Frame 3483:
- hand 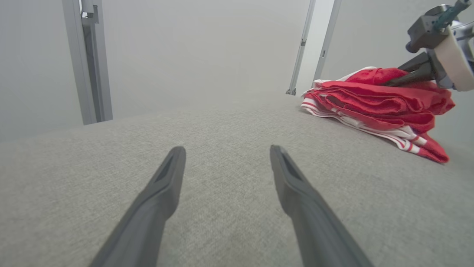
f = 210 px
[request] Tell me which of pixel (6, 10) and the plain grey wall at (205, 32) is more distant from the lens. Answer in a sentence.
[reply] That's the plain grey wall at (205, 32).
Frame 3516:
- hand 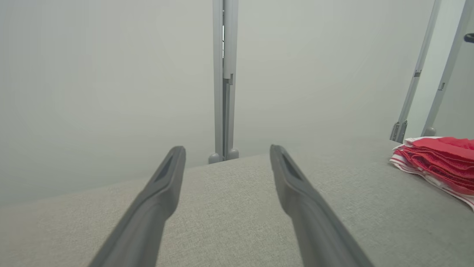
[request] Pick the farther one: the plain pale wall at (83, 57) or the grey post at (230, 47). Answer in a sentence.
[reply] That's the grey post.
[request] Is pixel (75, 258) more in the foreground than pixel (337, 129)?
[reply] Yep
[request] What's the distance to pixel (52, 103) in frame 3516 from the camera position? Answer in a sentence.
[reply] Its depth is about 484 millimetres.
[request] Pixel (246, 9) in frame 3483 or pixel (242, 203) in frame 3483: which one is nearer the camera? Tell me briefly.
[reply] Looks like pixel (242, 203) in frame 3483.
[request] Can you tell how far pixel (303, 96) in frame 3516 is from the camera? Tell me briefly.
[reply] About 821 millimetres.
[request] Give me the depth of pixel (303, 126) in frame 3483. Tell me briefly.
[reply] About 294 millimetres.
